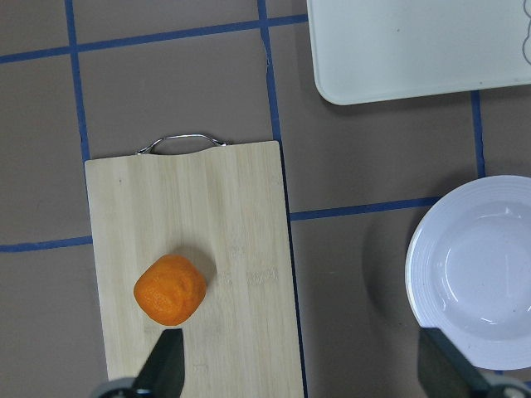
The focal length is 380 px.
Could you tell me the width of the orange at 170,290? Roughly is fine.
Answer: 7 centimeters
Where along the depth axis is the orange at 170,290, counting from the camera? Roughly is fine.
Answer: 41 centimeters
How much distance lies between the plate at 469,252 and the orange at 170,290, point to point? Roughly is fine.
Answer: 35 centimeters
